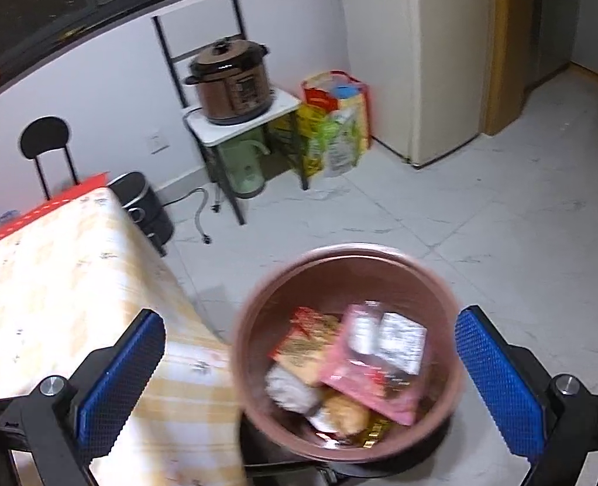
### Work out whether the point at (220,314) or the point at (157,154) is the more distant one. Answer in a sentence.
The point at (157,154) is further away.

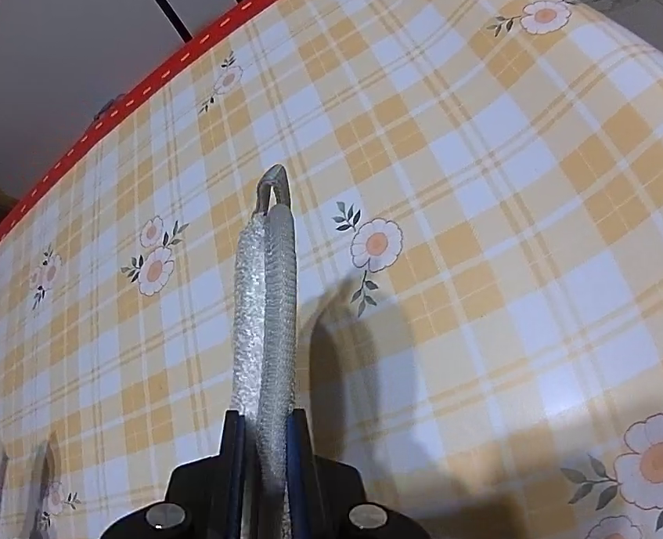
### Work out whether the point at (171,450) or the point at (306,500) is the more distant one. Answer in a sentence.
The point at (171,450) is further away.

